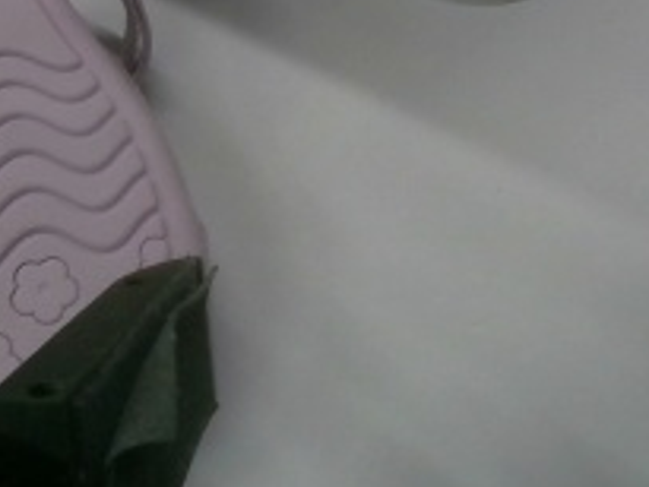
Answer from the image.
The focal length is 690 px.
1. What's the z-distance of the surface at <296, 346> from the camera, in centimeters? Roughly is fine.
15 centimeters.
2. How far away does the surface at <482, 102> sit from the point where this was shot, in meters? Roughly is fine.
0.19 meters.
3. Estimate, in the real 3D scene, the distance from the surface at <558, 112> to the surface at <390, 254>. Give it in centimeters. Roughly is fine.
7 centimeters.
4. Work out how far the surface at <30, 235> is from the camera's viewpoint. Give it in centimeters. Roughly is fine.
13 centimeters.
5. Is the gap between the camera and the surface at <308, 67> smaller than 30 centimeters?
Yes.
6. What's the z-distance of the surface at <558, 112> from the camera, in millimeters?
184 millimeters.
